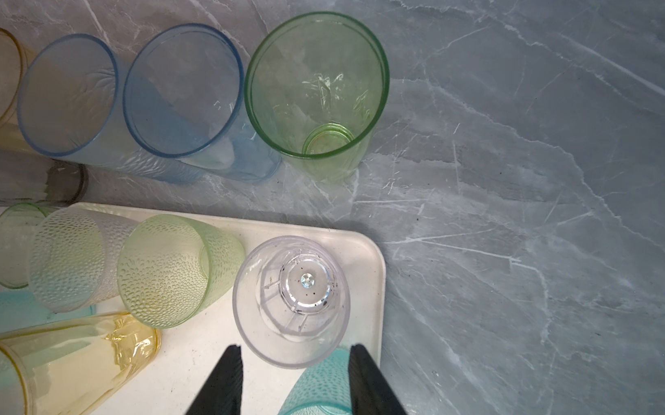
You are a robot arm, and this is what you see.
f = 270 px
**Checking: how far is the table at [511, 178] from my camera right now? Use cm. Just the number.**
28.1

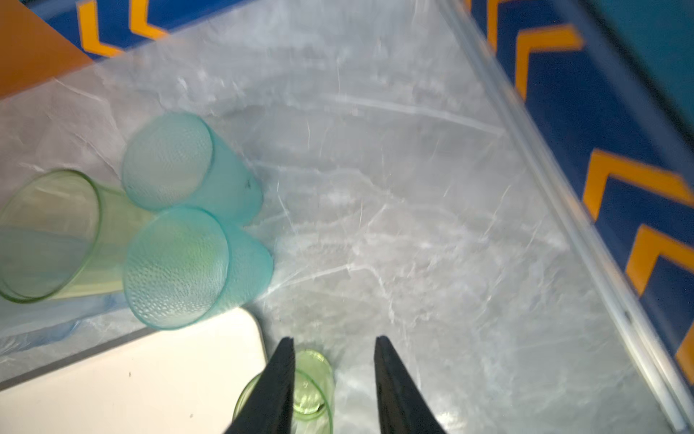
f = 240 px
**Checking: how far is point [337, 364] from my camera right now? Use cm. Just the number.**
24.7

